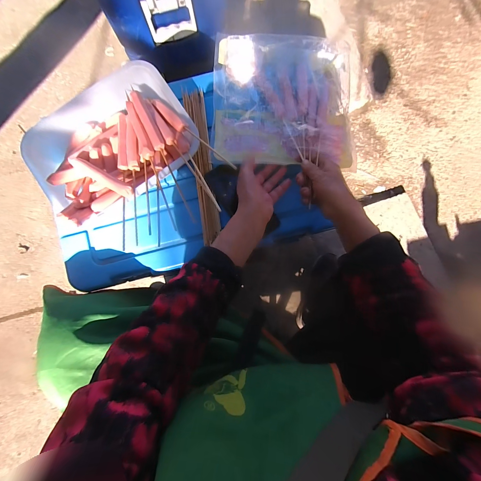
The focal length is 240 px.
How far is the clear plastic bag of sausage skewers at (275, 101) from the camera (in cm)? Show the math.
Edge pixels: (213, 99), (349, 99)
Physical size ≈ 26.1 cm
Size in the image = 349 - 213 = 136 px
Distance from the camera = focal length * physical size / size in the image = 240 * 26.1 / 136 = 46.1 cm
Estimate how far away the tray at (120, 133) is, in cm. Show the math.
Edge pixels: (41, 189), (177, 99)
Physical size ≈ 29.4 cm
Size in the image = sqrt((177 - 41)^2 + (189 - 99)^2) = 163 px
Distance from the camera = focal length * physical size / size in the image = 240 * 29.4 / 163 = 43.3 cm
